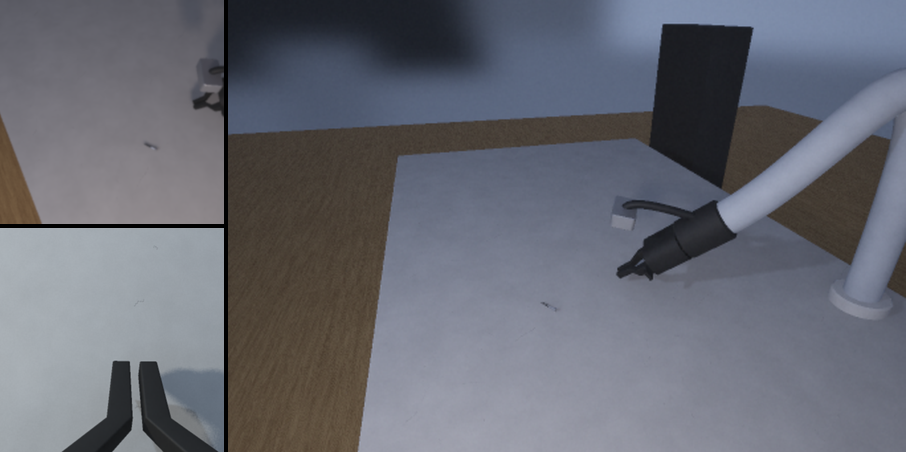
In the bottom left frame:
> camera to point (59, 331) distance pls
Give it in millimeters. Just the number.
133
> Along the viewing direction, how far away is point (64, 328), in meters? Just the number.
0.13
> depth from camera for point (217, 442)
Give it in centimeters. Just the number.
14
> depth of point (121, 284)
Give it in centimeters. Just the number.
14
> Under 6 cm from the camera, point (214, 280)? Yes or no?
No.
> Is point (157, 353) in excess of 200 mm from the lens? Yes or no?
No.
